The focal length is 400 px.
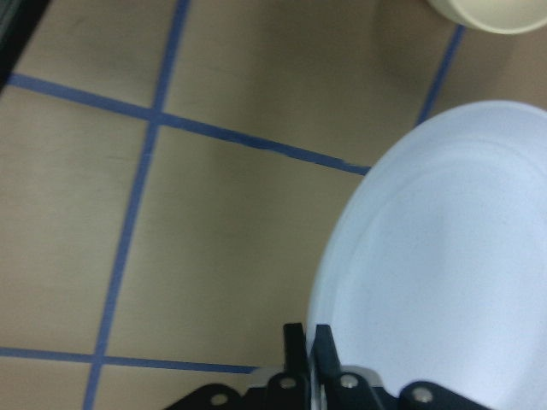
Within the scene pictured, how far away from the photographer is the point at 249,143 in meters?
0.351

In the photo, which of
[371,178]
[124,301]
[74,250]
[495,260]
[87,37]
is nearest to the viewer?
[371,178]

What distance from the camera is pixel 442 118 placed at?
198mm

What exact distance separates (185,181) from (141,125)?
5.9 centimetres

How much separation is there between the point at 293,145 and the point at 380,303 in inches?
7.79

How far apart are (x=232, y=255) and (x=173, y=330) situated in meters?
0.097

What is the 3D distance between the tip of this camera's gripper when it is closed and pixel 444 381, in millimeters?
97

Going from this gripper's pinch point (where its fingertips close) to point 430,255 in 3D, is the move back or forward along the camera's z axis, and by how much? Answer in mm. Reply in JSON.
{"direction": "forward", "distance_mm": 44}

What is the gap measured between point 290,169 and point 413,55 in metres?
0.152

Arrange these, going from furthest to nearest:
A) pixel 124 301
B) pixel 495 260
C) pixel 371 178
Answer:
pixel 124 301, pixel 495 260, pixel 371 178

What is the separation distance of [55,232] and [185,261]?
0.113m

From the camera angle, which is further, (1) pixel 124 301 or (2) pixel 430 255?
(1) pixel 124 301

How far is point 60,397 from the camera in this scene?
0.388 meters

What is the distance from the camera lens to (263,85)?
0.338 m

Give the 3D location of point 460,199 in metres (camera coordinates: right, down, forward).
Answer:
(0.095, -0.004, 0.205)

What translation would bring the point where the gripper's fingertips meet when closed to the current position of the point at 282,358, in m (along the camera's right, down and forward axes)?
(-0.005, 0.110, 0.278)

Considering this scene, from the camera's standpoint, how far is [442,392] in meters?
0.106

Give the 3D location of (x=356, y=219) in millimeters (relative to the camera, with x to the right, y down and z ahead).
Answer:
(39, 6, 190)

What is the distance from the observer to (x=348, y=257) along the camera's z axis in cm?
19.1

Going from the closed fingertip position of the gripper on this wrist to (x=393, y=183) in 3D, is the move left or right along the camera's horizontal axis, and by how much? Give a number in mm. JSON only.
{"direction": "right", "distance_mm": 46}

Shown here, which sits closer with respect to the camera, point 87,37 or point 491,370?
point 491,370

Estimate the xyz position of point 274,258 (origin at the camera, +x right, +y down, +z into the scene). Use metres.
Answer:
(-0.001, 0.052, 0.395)

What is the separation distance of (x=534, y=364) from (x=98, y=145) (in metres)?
0.336

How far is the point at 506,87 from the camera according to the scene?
393 millimetres

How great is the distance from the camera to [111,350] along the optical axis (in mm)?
385

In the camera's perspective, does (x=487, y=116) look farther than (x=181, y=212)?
No

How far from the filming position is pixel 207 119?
0.336m
